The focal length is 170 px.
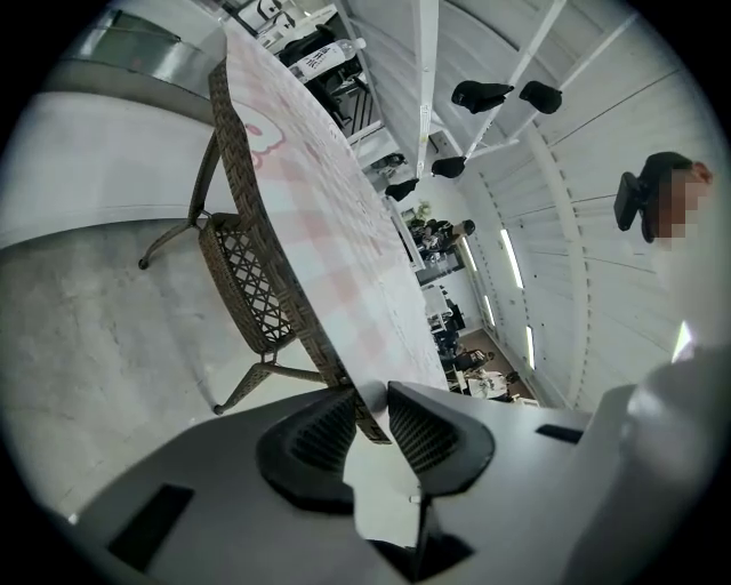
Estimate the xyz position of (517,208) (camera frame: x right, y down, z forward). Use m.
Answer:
(2.610, -1.478, 2.229)

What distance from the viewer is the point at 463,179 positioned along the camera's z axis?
3.503 m

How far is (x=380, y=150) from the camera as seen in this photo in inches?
48.99

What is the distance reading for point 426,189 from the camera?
3.954 m

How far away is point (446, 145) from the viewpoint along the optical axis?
305.4cm

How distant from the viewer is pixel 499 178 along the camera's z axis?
7.533 feet

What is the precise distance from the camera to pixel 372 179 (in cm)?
405.3

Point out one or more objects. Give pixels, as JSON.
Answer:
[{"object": "brown woven table", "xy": [258, 216]}]

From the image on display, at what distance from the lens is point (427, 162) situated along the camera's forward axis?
3.706 m

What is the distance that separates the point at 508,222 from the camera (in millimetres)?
2659

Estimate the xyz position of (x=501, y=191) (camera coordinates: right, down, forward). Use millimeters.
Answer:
(2491, -1893, 2417)
